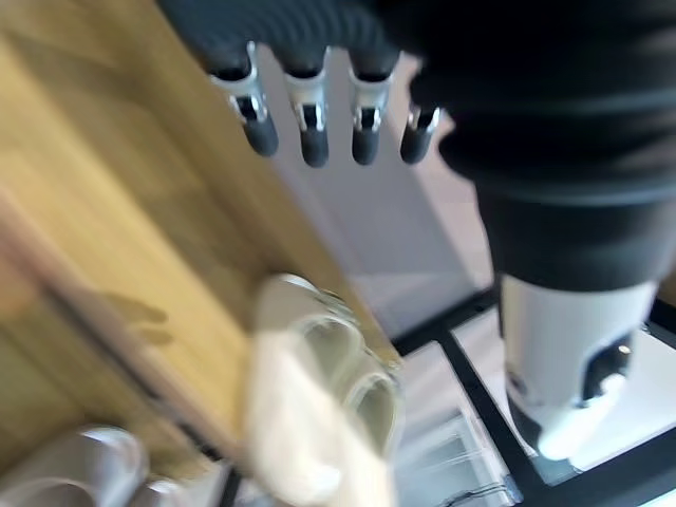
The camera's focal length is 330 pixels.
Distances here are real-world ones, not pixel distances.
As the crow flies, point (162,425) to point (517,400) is 53.5 centimeters.
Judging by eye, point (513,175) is 6.7 centimeters from the camera.
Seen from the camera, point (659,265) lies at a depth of 7.6 centimeters.
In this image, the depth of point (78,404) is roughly 46.2 centimeters.
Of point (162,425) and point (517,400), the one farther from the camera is point (162,425).
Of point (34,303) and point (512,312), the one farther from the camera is point (34,303).
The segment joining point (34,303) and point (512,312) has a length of 58.2 centimeters.
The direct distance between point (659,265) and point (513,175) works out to 4.4 centimeters.
